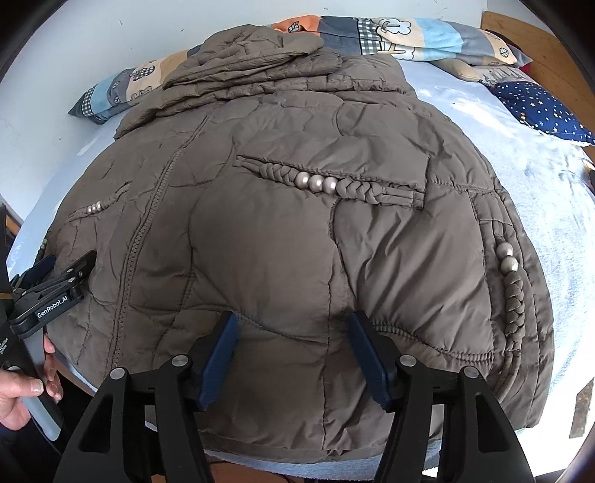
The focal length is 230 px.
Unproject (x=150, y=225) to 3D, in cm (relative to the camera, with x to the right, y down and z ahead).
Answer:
(-10.8, -2.3, 14.7)

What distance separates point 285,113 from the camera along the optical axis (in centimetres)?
18.9

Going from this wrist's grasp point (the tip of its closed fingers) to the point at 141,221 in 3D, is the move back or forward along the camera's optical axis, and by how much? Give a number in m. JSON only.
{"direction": "forward", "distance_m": 0.022}

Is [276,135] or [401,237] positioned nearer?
[401,237]

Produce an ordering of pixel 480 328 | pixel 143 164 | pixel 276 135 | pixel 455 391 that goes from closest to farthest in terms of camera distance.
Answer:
pixel 455 391, pixel 480 328, pixel 276 135, pixel 143 164

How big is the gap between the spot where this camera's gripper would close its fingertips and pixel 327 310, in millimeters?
30

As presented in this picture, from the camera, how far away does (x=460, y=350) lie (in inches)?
3.18

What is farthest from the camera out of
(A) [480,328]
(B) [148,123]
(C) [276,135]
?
(B) [148,123]

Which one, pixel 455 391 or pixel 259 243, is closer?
pixel 455 391

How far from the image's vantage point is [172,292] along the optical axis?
0.403ft

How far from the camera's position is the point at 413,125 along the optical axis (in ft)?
0.486

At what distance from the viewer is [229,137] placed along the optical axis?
18.3cm

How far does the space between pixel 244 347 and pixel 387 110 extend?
0.215m

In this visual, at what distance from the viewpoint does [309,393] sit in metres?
0.091

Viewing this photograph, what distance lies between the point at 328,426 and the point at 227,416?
0.163 ft

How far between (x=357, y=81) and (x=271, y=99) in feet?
0.369

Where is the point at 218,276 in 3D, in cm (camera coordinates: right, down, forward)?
(-4.1, 1.2, 12.1)

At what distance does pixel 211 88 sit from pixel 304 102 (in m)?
0.158

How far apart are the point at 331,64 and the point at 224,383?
1.137 feet

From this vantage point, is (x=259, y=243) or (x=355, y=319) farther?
(x=259, y=243)

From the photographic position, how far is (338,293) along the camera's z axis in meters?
0.108

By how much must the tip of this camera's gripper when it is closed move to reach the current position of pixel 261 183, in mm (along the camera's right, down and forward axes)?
(-22, -85, 18)

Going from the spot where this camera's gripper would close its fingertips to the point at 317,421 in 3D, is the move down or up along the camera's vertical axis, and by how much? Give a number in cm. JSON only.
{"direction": "down", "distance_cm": 4.0}

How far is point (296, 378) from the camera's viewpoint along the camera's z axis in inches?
3.75

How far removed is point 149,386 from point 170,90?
0.397 meters

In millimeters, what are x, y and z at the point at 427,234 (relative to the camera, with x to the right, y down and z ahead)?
(72, -11, 107)

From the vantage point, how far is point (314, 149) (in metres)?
0.150
